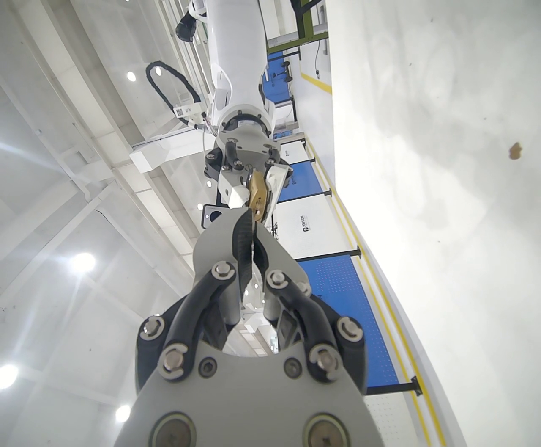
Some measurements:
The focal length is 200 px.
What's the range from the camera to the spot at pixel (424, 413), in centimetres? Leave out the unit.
133.8
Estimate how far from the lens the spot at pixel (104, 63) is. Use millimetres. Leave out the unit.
3485
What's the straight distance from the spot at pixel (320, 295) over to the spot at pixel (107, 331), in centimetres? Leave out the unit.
319.2
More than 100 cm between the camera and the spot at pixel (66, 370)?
Yes.
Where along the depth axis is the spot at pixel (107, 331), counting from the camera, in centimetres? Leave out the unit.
296.3
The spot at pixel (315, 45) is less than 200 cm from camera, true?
No.
